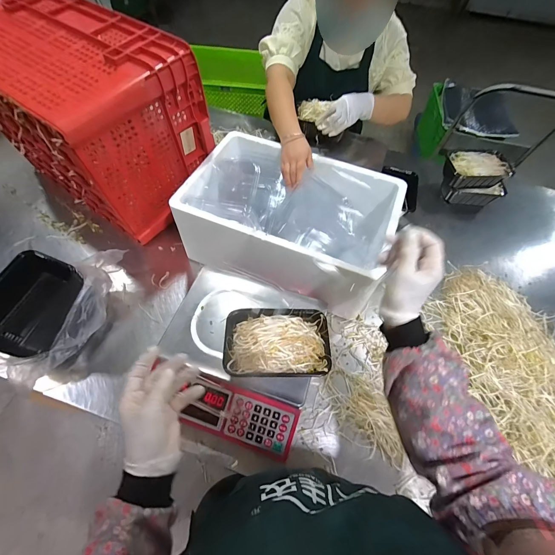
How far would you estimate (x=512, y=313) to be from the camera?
691 millimetres

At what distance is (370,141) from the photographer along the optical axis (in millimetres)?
990

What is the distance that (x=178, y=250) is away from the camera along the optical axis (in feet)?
2.825

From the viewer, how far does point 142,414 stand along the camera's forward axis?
12.91 inches

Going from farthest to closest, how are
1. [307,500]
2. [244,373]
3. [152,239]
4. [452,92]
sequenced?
1. [452,92]
2. [152,239]
3. [244,373]
4. [307,500]

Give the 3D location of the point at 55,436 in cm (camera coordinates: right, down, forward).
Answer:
(-95.7, 68.5, 124.2)

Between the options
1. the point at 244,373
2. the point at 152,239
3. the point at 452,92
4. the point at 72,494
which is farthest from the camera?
the point at 452,92

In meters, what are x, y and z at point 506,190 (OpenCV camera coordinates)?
(0.730, -0.277, 0.920)

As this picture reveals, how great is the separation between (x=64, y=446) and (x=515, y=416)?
161.0cm

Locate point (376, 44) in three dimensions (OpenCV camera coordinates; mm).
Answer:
(293, -693, 856)

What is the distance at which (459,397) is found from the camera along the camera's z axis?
0.344 meters

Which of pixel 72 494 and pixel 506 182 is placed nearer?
pixel 506 182

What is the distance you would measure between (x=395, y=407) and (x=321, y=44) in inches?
37.90

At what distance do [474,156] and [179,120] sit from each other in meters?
0.848

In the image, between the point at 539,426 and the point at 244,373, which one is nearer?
the point at 244,373

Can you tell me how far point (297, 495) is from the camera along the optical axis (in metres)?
0.320

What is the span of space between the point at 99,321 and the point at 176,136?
18.41 inches

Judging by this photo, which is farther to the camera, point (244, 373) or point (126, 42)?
point (126, 42)

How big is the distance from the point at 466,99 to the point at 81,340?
2.507 m

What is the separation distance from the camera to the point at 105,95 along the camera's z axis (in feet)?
1.764

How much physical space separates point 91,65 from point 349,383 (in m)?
0.848

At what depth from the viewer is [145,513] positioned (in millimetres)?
290

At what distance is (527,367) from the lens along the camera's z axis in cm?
65.1
